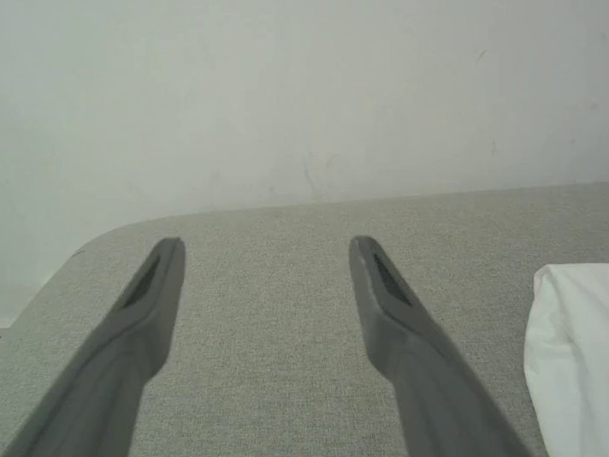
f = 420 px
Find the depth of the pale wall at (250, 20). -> 517 millimeters.
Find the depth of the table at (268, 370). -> 296 millimeters.
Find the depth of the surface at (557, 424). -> 236 millimeters.
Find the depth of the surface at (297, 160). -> 624 millimeters.
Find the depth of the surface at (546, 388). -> 253 millimeters.
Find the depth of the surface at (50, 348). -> 339 millimeters.
